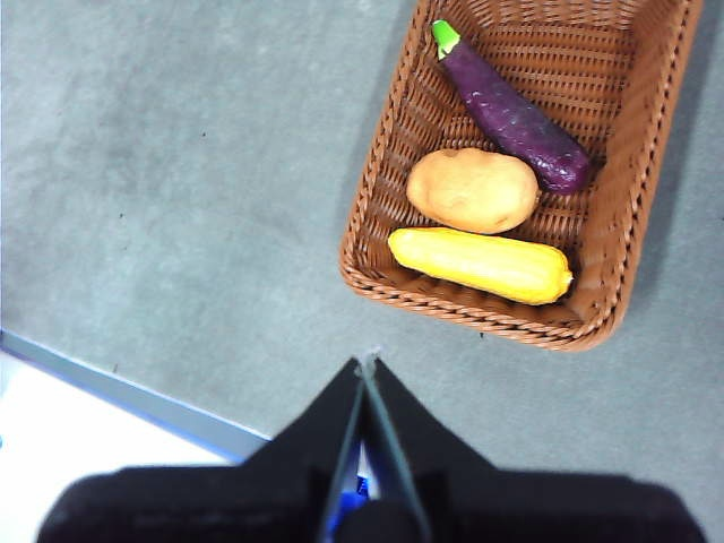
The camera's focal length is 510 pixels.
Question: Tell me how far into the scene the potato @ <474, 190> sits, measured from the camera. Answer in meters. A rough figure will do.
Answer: Its depth is about 0.34 meters.

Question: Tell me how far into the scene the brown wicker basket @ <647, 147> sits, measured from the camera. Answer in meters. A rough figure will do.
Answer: Its depth is about 0.32 meters.

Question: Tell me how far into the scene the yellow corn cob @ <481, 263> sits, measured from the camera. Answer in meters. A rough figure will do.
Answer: Its depth is about 0.35 meters.

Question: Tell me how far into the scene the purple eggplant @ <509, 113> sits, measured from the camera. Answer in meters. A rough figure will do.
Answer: Its depth is about 0.37 meters.

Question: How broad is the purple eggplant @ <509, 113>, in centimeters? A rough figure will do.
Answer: My estimate is 4 centimeters.

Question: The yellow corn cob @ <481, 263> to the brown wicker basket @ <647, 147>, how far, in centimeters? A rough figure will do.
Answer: About 13 centimeters, straight-line.

